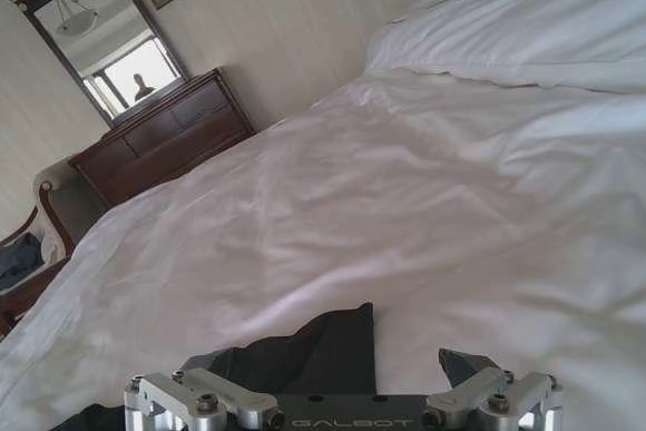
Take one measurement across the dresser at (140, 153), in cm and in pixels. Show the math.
Actual size: about 112.0 cm
Edge pixels: (89, 183), (234, 100)
Size in the image = sqrt((234 - 89)^2 + (183 - 100)^2) = 167 px
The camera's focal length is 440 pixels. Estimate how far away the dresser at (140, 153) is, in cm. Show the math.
Distance = focal length * actual size / size in the image = 440 * 112.0 / 167 = 295.1 cm
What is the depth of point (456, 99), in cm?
71.7
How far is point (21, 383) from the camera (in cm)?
60.3
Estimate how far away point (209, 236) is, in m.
0.759
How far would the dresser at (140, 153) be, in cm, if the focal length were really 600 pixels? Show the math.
Distance = focal length * actual size / size in the image = 600 * 112.0 / 167 = 402.4 cm
